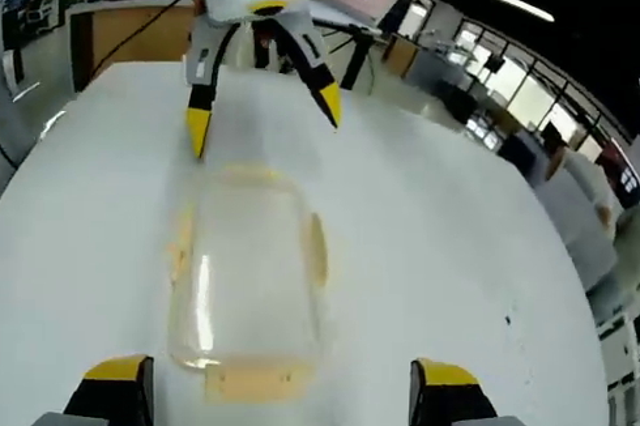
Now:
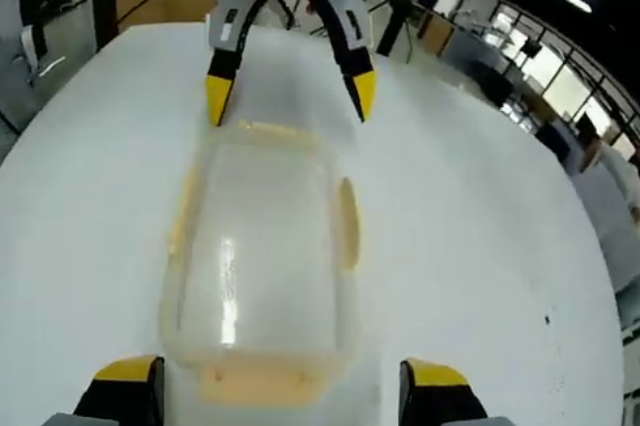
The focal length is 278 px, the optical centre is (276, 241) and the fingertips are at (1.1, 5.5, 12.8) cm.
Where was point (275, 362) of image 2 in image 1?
[264, 363]
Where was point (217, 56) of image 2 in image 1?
[195, 91]
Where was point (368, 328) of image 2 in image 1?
[342, 334]
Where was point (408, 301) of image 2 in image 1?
[374, 310]
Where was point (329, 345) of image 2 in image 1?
[309, 348]
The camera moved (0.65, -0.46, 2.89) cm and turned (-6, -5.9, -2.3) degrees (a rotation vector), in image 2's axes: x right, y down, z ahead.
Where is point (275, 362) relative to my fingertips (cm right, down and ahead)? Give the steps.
In image 1: (264, 363)
Lens distortion: too large to triangulate
Depth ≈ 13.9 cm
Right of the camera ≈ 0.0 cm
Down from the camera ≈ 6.5 cm
Offset = (right, down, depth) - fingertips = (0.0, 6.5, 13.9) - (1.1, 5.5, 12.8) = (-1.1, 1.0, 1.1) cm
Between the fingers? maybe
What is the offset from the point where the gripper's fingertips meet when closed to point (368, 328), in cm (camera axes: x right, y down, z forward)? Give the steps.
In image 1: (342, 334)
Lens distortion: small
With the camera's turn undone = (342, 334) rotated by (6, 5.9, 2.3) degrees = (367, 308)
Disparity in y = 308 - 328 = -20 px
Pixels from centre = 308 - 241 = 67 px
Depth = (focal length * move down - pixels from centre * move ahead) / disparity = (278 * (-0.46) - 67 * 2.89) / (-20) = (-127.88 - 193.63) / (-20) = -321.51 / (-20) = 16.1 cm
Right of the camera ≈ 5.8 cm
Down from the camera ≈ 5.5 cm
Offset = (right, down, depth) - fingertips = (5.8, 5.5, 16.1) - (1.1, 5.5, 12.8) = (4.7, 0.0, 3.3) cm
Between the fingers? no
